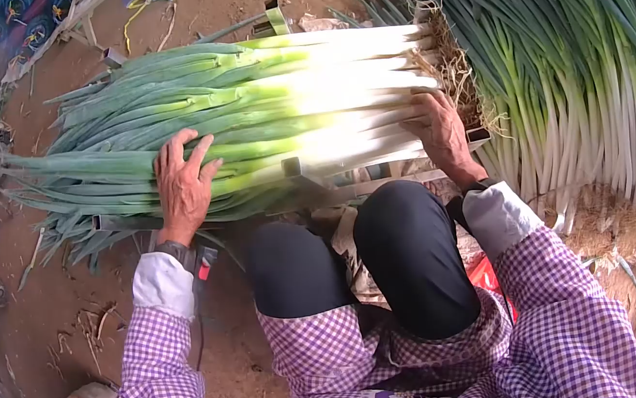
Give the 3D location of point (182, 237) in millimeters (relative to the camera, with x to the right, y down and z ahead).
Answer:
(-193, 55, 391)

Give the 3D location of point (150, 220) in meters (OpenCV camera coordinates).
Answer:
(-0.331, 0.045, 0.521)

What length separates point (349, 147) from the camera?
0.459m

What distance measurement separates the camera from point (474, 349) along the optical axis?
320 mm

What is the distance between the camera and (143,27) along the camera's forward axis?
1008 millimetres

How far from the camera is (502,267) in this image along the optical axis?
0.323 meters

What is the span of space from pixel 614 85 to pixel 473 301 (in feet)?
1.965

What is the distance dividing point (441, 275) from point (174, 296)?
0.324m

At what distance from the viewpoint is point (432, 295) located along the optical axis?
1.011 feet

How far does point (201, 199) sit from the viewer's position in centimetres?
40.7

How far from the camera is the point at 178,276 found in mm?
343

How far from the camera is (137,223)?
1.689ft

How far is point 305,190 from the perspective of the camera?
2.014 ft

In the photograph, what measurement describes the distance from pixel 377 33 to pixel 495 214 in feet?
1.237

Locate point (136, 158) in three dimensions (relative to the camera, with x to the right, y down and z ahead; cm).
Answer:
(-28.9, -6.0, 40.6)

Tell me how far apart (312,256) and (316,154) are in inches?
7.28
